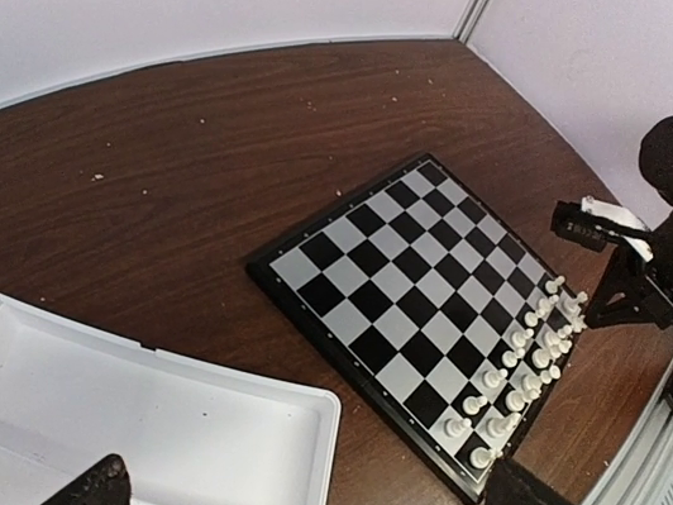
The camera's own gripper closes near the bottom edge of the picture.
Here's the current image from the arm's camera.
1. Sideways move to line up with the board near (x=395, y=279), please. No need to be exact.
I'd say 8 centimetres to the right.
2. Is the gripper currently to the right of the tray near (x=142, y=432), so that it must move left? Reply YES or NO.
YES.
3. How far ahead of the fingertips is the board near (x=395, y=279), measured along the gripper's pointing direction? No need to be exact.
It's 28 centimetres.
4. How far ahead of your fingertips is the tray near (x=142, y=432), counting only the way the gripper faces? No need to be exact.
The tray near (x=142, y=432) is 14 centimetres ahead.
